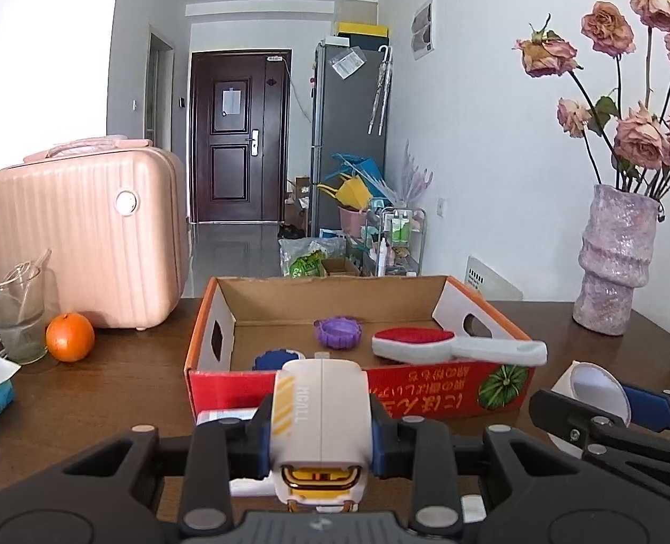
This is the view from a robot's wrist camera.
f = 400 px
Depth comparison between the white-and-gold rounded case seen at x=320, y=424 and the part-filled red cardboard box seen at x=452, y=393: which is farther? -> The farther one is the part-filled red cardboard box.
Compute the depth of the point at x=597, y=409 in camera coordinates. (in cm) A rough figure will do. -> Around 13 cm.
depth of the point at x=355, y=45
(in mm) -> Approximately 2730 mm.
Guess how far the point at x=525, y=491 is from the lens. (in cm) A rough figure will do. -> It's roughly 6 cm from the lens.
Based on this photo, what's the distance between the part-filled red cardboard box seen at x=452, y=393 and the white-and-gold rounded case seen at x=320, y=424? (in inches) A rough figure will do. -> I get 10 in.
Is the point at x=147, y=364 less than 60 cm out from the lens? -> yes
